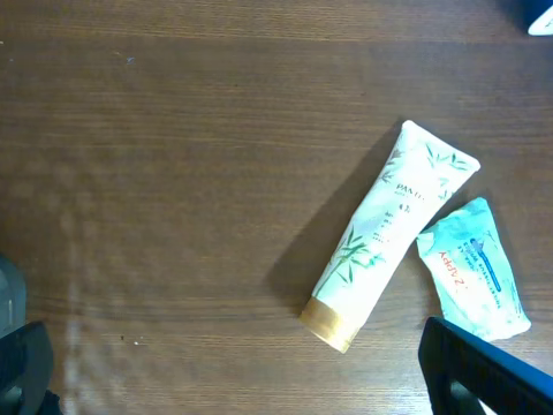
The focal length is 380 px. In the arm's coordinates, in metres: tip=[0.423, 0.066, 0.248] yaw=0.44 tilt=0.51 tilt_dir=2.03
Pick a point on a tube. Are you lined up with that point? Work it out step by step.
Tube: pixel (427, 168)
Spot straight below the gripper: (238, 259)
Error right in the image ≈ 0.168 m
Error up in the image ≈ 0.084 m
Image right, in the arm's axes = (cos(yaw), sin(yaw)) = (cos(0.44), sin(0.44)) = (0.905, 0.426)
Image up, in the arm's axes = (-sin(yaw), cos(yaw)) = (-0.426, 0.905)
Move = error right × image right + error up × image up = 0.168 × (0.905, 0.426) + 0.084 × (-0.426, 0.905) = (0.116, 0.148) m
Goal = tip + move = (0.423, 0.066) + (0.116, 0.148) = (0.539, 0.214) m
Length of the move = √(0.116² + 0.148²) = 0.188 m
Lined up (within 0.02 m)? 0.188 ≥ 0.02, so no
